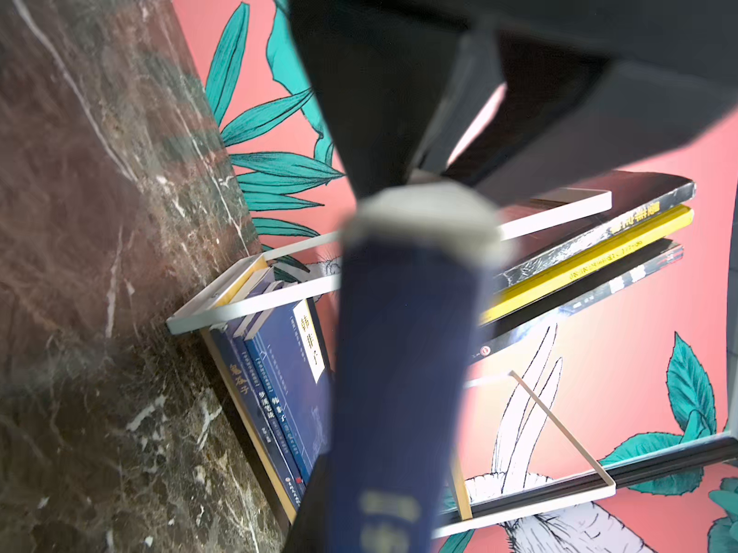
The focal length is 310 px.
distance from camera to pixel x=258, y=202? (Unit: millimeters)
Its depth is about 546 mm.
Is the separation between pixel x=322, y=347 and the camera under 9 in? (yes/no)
no
